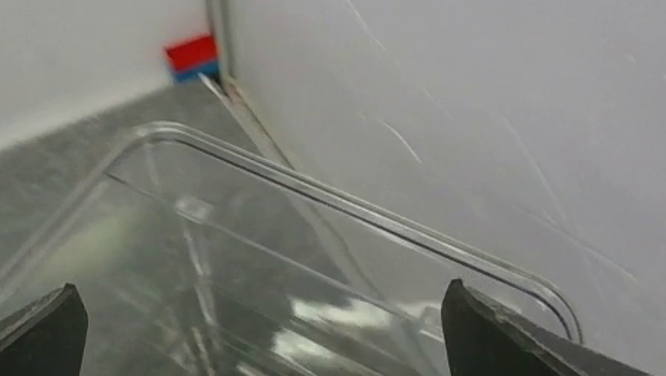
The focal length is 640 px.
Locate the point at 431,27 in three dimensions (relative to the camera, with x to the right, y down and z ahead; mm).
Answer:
(66, -111, 457)

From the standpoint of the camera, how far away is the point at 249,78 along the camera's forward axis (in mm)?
833

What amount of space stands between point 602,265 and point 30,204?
59.0 centimetres

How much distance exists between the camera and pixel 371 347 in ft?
1.999

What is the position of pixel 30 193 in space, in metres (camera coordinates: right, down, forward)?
(-0.352, 0.006, 0.706)

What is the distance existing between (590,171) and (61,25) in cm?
59.6

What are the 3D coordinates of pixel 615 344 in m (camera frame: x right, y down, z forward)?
(0.177, 0.100, 0.415)

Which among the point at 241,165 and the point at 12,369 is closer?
the point at 12,369

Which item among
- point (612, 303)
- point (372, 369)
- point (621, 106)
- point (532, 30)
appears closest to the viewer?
point (621, 106)

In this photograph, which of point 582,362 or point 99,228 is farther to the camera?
point 99,228

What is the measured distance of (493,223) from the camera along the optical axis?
0.484 m

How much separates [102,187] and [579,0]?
26.0 cm

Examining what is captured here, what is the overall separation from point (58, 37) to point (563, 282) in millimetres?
602

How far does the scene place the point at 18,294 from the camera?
28.7 centimetres

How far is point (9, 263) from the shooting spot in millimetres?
647

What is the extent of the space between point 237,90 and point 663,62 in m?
0.608

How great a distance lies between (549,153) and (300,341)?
0.311 meters

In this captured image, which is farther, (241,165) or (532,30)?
(532,30)

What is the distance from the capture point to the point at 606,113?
35.3 cm

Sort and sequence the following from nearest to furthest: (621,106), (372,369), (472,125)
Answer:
1. (621,106)
2. (472,125)
3. (372,369)

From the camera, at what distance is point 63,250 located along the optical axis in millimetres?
305

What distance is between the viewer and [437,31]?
0.452m

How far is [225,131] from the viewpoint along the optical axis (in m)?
0.781
